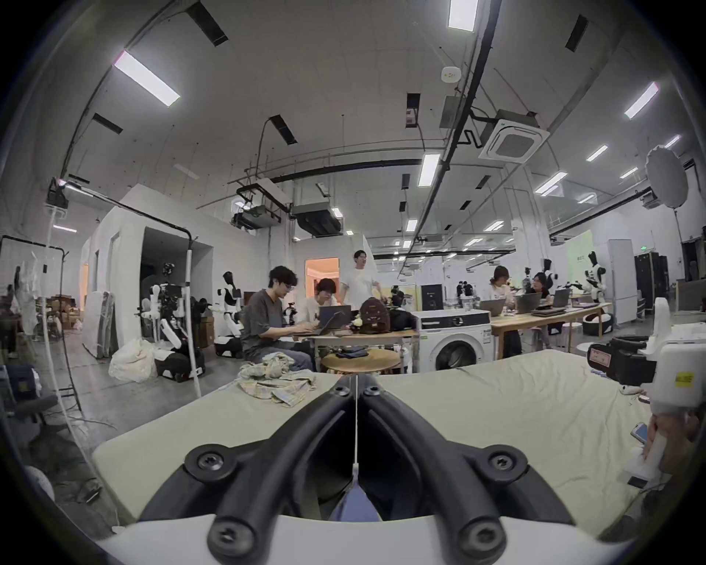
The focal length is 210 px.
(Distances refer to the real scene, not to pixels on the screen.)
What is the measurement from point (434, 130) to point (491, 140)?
2.730m

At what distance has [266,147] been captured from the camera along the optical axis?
4791 millimetres

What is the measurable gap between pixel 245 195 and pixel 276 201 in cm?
104.3

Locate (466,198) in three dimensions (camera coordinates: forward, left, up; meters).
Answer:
(7.770, -4.913, 3.656)

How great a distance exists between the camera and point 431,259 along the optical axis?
8.064 m

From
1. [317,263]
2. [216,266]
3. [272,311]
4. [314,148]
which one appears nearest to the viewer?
[272,311]

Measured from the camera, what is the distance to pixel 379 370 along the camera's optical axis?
5.242ft

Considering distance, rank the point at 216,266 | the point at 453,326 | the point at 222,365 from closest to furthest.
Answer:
the point at 453,326, the point at 222,365, the point at 216,266

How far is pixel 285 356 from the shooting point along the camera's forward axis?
3.397 feet

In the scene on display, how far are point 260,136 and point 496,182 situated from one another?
816.5 centimetres

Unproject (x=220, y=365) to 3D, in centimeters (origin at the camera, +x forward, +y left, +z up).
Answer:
(276.4, 213.3, -132.7)

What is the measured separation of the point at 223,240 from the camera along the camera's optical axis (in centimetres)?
460.8

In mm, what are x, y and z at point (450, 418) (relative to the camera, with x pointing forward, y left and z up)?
(570, -332, -461)

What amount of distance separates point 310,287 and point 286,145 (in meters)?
4.396

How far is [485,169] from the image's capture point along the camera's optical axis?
5640 millimetres

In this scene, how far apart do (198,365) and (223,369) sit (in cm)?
50.4

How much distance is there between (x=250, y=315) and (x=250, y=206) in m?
4.922

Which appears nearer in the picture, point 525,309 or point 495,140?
point 525,309

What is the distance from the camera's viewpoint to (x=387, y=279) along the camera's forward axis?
8.428 meters

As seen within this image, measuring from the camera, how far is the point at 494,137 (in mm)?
2217

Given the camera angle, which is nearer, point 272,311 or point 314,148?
point 272,311

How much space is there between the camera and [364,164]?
383.4cm

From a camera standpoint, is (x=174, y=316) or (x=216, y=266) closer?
(x=174, y=316)
